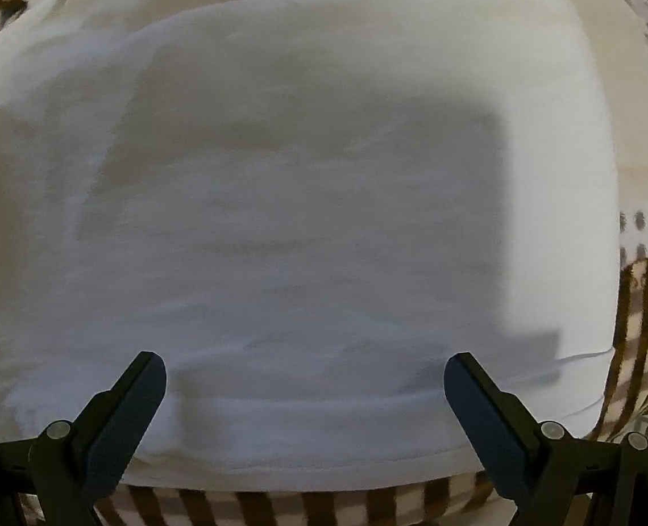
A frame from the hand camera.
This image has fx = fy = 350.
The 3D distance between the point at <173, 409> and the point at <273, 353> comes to 0.069 m.
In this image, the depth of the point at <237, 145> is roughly 0.159 m.
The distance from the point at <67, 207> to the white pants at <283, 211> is 0.124 m.
